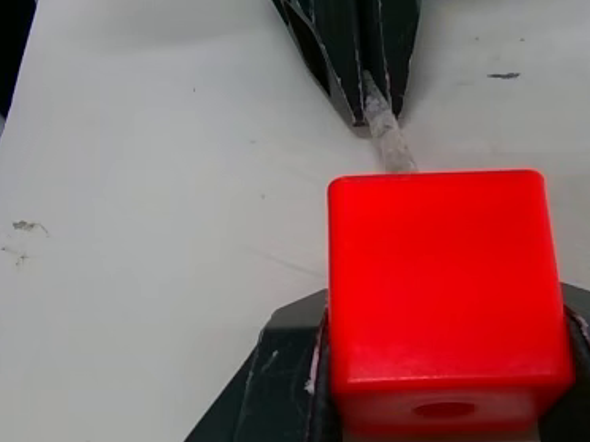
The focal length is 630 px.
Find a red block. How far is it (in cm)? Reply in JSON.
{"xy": [448, 295], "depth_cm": 7.5}
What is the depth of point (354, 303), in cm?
7.5
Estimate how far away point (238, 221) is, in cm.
11.4
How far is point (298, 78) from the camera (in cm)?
12.9
